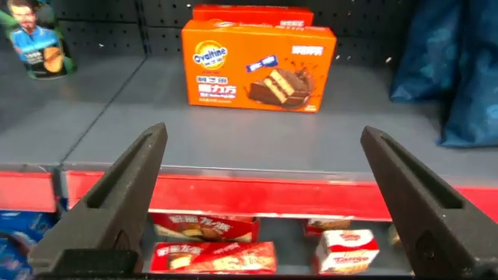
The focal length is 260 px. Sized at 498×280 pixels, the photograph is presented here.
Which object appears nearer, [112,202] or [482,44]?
[112,202]

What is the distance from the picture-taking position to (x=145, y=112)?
34.3 cm

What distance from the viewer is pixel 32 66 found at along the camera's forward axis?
14.82 inches

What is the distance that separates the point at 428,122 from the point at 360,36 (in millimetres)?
215

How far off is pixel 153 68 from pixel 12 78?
208 millimetres

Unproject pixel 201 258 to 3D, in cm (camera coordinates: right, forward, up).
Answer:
(-8.7, 47.5, -22.5)

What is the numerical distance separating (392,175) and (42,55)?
47.3 centimetres

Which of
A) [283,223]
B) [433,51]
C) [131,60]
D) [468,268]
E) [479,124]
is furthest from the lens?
[283,223]

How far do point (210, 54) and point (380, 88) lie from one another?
0.29 m

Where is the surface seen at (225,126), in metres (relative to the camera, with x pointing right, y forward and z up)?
(-0.028, 0.327, 0.015)

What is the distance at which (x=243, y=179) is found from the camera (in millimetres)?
262

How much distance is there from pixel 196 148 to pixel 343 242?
394mm

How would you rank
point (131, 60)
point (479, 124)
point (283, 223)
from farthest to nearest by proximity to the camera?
point (283, 223), point (131, 60), point (479, 124)

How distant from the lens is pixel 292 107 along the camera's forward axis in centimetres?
36.5

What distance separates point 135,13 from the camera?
44.4 cm

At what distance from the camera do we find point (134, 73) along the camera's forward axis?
428mm

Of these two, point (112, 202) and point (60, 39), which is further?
point (60, 39)

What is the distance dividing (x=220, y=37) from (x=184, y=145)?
0.14m

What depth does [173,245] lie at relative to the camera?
19.39 inches

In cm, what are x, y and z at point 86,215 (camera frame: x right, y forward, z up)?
(-4.5, 7.1, -2.1)

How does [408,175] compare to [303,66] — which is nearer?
[408,175]

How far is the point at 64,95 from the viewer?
0.36 m

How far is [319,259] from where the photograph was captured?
55.0 cm
